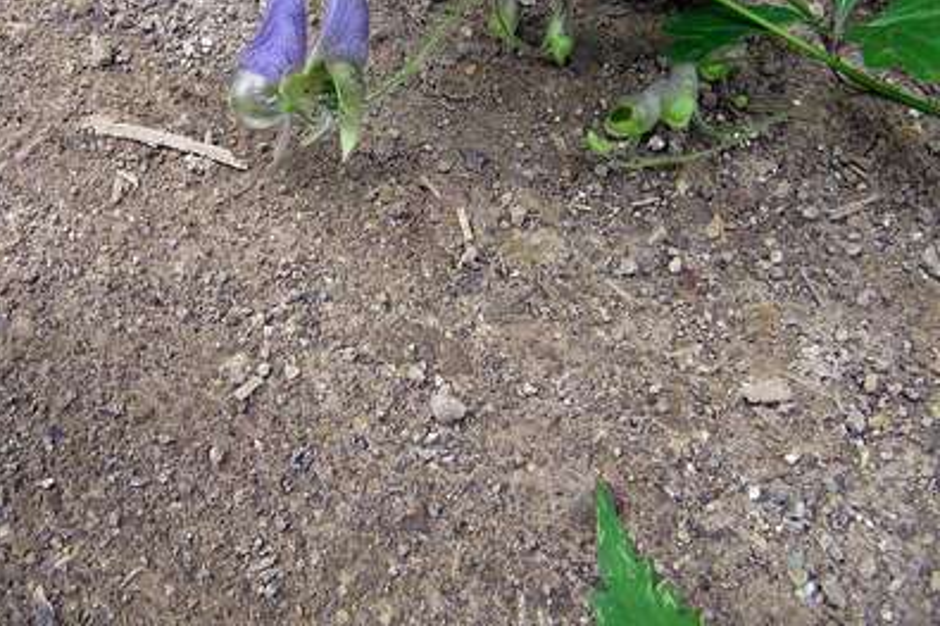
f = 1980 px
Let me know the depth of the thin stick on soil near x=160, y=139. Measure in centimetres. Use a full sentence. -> Relative to the camera, the thin stick on soil near x=160, y=139 sits at a depth of 41.5 centimetres.
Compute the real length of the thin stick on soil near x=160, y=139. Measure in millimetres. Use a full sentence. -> In the real world, the longest dimension of the thin stick on soil near x=160, y=139 is about 35 millimetres.
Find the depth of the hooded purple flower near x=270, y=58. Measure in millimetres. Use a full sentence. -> Looking through the camera, the hooded purple flower near x=270, y=58 is about 402 millimetres away.
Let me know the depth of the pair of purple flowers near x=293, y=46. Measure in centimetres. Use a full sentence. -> The range from the camera to the pair of purple flowers near x=293, y=46 is 40.3 centimetres.
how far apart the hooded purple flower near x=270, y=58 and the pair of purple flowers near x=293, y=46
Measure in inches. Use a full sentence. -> The 3D distance between the hooded purple flower near x=270, y=58 and the pair of purple flowers near x=293, y=46 comes to 0.2 inches.
